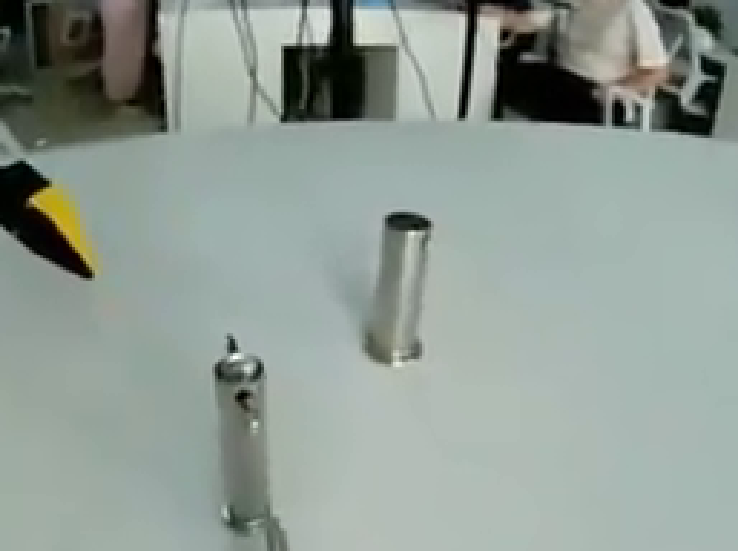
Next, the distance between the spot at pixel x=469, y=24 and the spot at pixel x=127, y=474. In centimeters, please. approx. 184.2 cm
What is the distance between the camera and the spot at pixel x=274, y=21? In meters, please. approx. 1.805 m
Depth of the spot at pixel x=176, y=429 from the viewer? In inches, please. approx. 8.6 in
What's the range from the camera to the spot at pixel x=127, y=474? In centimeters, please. approx. 19.6 cm
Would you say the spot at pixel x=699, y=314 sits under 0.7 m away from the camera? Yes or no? yes
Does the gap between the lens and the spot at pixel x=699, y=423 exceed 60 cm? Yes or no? no
